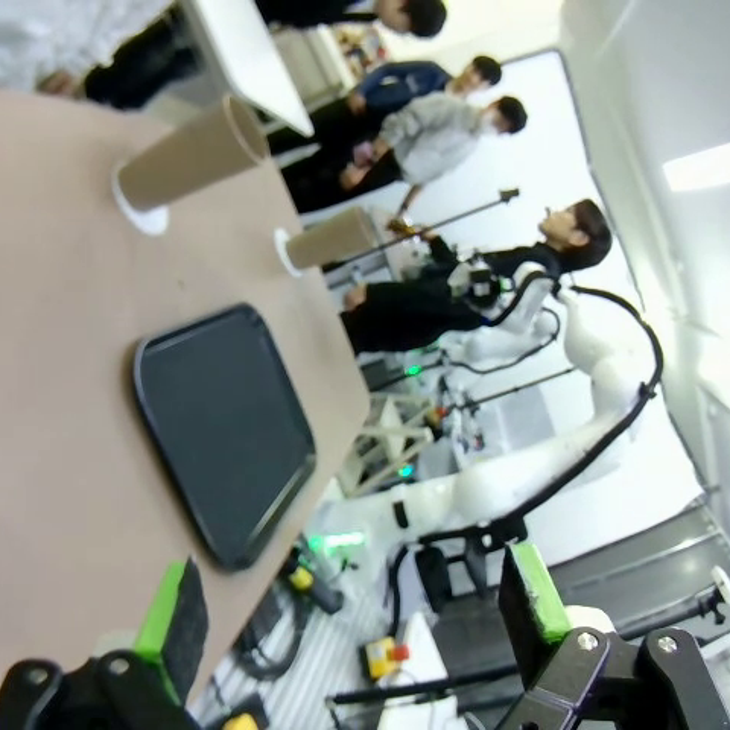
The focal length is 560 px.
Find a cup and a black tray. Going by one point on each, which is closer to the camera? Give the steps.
Cup: pixel (222, 143), depth ≈ 53.3 cm
Black tray: pixel (216, 396), depth ≈ 64.5 cm
Compare the depths: 53.3 < 64.5
Closer to the camera: cup
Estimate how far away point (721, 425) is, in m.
3.050
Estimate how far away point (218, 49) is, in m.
1.112
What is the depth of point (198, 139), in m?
0.537
